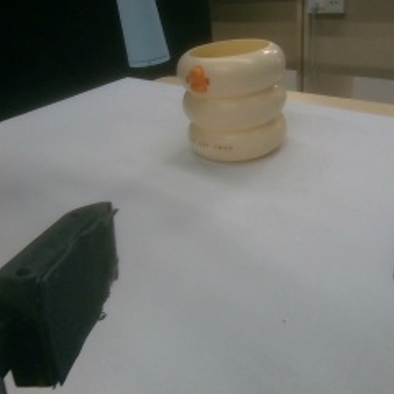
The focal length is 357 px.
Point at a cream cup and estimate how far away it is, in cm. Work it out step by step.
Pixel: (233, 99)
Edge pixels: (183, 101), (284, 101)
Apparent size = 284 − 183 = 101 px
True size ≈ 9.6 cm
Distance = focal length × true size / apparent size = 357 × 9.6 / 101 = 33.9 cm
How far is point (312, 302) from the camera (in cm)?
20.4
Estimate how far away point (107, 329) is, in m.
0.20
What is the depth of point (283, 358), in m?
0.18
